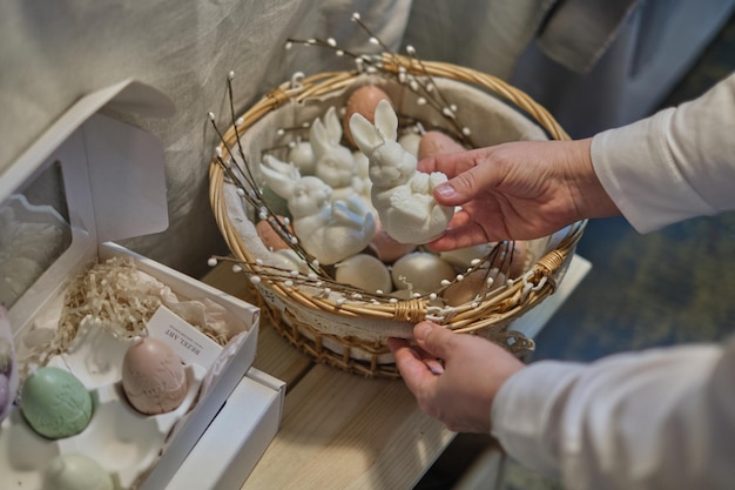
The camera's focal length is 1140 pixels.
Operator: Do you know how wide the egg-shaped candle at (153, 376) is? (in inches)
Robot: Around 1.9in across.
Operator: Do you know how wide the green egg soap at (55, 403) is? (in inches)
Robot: Around 2.0in across.
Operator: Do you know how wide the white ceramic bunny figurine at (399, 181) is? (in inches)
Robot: Around 2.4in across.
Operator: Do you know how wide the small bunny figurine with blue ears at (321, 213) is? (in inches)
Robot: Around 2.6in across.
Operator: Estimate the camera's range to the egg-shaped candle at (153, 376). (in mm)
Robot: The egg-shaped candle at (153, 376) sits about 857mm away.
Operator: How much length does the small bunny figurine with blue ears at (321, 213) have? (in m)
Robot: Maybe 0.121m.
